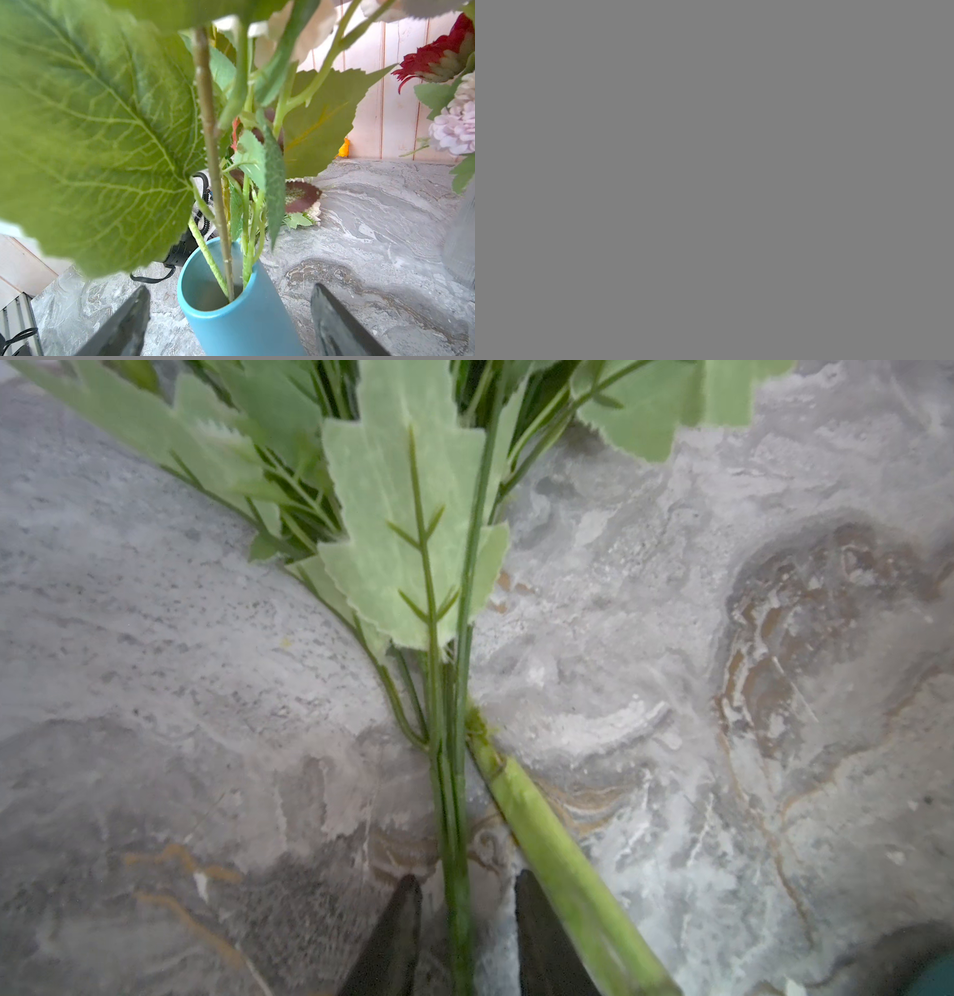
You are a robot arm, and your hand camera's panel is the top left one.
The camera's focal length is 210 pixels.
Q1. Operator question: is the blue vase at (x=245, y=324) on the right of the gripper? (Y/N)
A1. Y.

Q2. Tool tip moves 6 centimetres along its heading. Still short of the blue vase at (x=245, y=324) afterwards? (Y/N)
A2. N.

